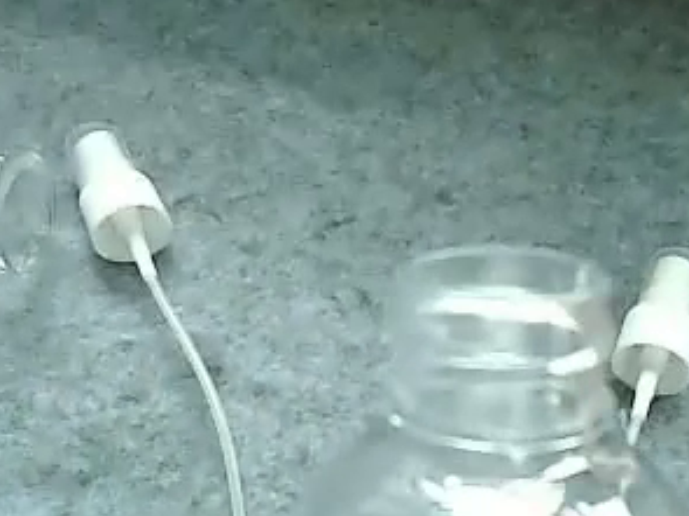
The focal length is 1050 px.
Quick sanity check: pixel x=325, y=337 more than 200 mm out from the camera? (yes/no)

yes

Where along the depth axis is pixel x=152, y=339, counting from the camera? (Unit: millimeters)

314

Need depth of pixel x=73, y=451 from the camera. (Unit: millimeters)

293

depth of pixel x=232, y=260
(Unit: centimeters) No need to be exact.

33

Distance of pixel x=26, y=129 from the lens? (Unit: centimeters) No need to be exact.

36

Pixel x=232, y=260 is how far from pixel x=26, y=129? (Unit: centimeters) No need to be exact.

9

